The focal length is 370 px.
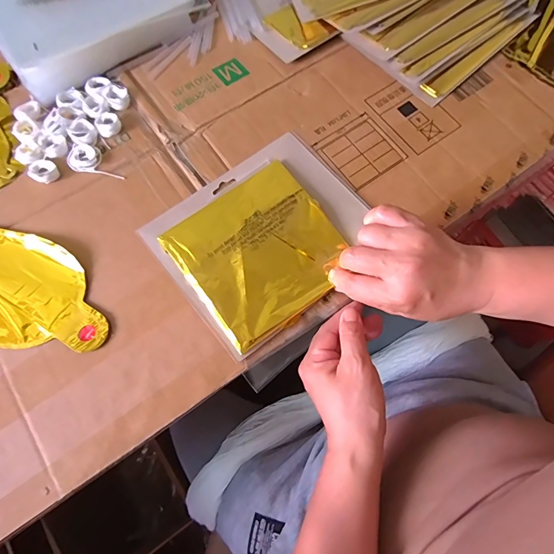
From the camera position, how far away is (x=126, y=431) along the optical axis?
1.000 ft

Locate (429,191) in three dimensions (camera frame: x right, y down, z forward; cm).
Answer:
(15.8, -8.9, 38.4)

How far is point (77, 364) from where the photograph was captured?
0.32 m

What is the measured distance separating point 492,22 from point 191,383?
0.51 metres

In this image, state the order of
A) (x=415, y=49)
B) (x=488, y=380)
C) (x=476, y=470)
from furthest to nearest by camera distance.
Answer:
1. (x=488, y=380)
2. (x=415, y=49)
3. (x=476, y=470)

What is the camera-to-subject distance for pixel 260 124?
409 millimetres

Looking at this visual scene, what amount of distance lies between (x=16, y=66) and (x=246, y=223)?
1.074 ft

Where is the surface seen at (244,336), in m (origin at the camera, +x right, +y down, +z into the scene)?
(-0.028, 0.052, 0.323)

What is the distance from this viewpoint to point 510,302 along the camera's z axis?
0.934 ft

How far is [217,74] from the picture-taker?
0.44 metres

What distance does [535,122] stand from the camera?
0.41 m

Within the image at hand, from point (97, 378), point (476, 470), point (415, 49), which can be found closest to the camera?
point (476, 470)

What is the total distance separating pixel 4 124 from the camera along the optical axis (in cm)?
42.2

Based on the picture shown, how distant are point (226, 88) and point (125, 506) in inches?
34.51

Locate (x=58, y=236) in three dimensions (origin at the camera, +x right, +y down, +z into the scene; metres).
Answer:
(-0.216, -0.040, 0.365)

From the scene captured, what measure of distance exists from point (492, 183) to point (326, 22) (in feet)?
0.88

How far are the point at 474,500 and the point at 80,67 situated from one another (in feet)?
1.86

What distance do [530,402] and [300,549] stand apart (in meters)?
0.31

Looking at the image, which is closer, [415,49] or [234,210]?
[234,210]

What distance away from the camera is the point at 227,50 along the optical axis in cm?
45.0

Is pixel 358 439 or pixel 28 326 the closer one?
pixel 358 439

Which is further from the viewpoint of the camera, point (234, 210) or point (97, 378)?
point (234, 210)

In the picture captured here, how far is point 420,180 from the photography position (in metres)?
0.39
